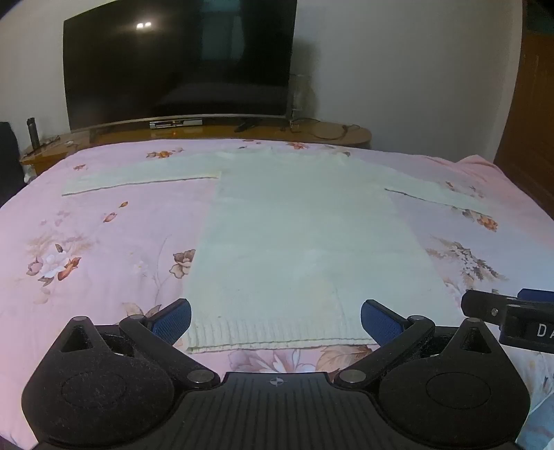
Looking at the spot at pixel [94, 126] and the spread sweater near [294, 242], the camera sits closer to the spread sweater near [294, 242].
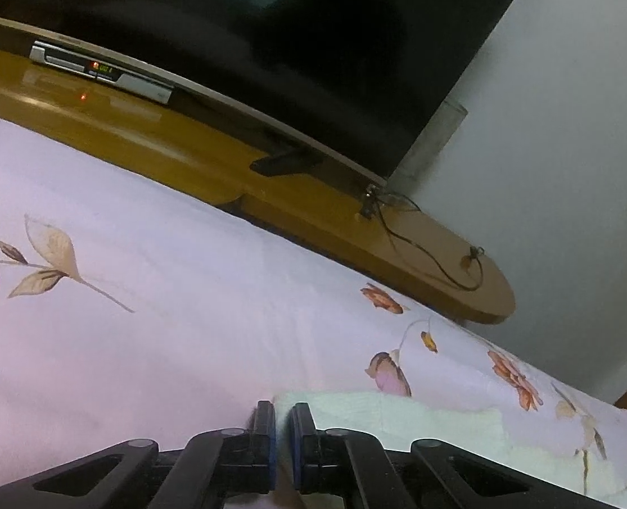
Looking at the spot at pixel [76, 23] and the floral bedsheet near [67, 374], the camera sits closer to the floral bedsheet near [67, 374].
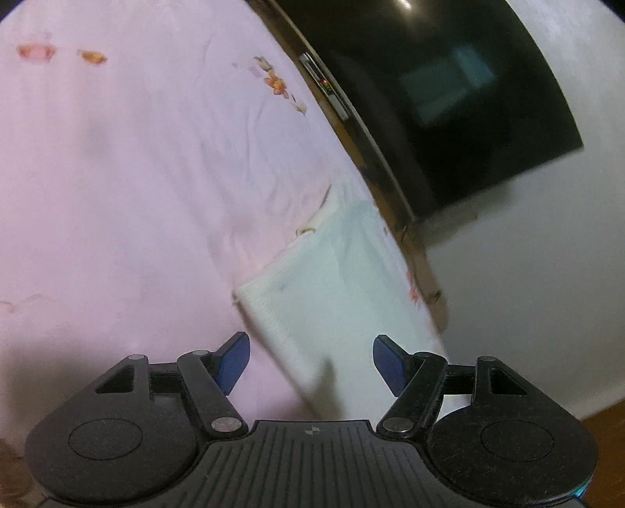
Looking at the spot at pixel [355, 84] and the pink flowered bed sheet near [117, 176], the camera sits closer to the pink flowered bed sheet near [117, 176].
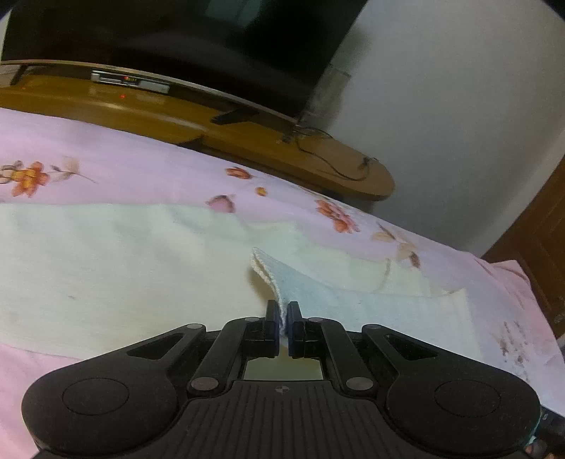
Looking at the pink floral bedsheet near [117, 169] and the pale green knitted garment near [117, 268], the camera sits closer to the pale green knitted garment.
